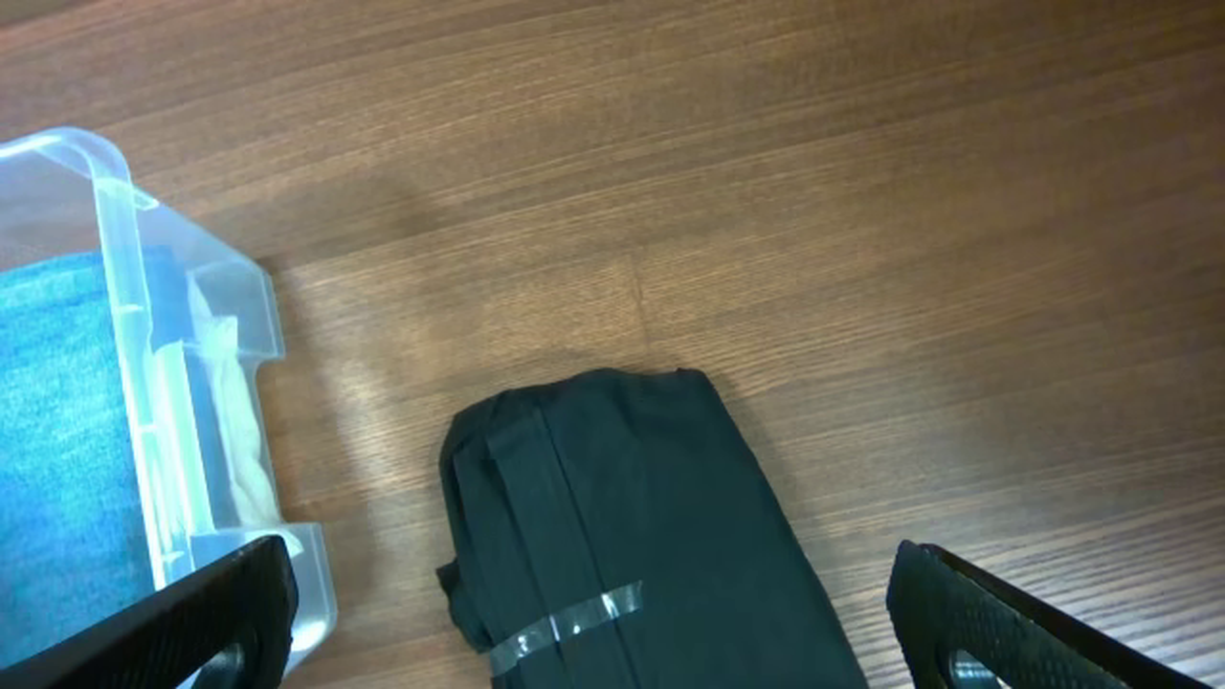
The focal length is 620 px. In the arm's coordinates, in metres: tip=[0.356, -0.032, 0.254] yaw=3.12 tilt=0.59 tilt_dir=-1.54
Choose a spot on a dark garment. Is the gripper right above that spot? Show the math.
Dark garment: pixel (605, 487)
Spot straight below the gripper: (624, 481)
Offset right in the picture: about -0.009 m
Offset up in the picture: about -0.002 m
Picture right, in the arm's axes = (cos(yaw), sin(yaw)) = (cos(3.12), sin(3.12)) = (-1.000, 0.022)
Picture up, in the arm's axes = (-sin(yaw), cos(yaw)) = (-0.022, -1.000)
Move = offset right * picture right + offset up * picture up = -0.009 * (-1.000, 0.022) + (-0.002) * (-0.022, -1.000) = (0.009, 0.002) m
Goal = tip + move = (0.356, -0.032) + (0.009, 0.002) = (0.365, -0.030) m
Distance to move = sqrt(0.009^2 + 0.002^2) = 0.009 m
Lined up (within 0.02 m)? 0.009 < 0.02, so yes
